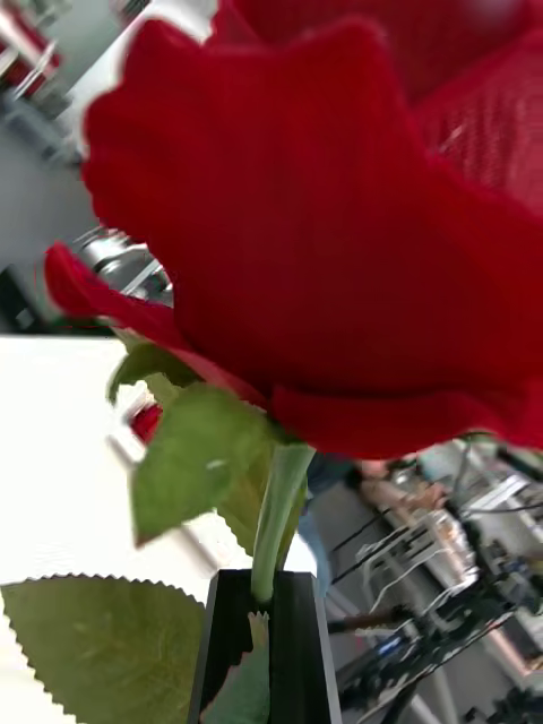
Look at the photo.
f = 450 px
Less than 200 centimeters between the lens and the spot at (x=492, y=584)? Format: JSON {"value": true}
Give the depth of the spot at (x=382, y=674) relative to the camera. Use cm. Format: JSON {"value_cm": 113.4}
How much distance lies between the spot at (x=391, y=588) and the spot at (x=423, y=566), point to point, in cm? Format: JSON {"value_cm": 82.3}
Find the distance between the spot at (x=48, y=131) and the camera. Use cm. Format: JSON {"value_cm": 483.2}
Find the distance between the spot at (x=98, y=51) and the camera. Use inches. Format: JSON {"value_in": 199.8}
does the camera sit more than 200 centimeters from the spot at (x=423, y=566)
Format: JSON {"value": true}
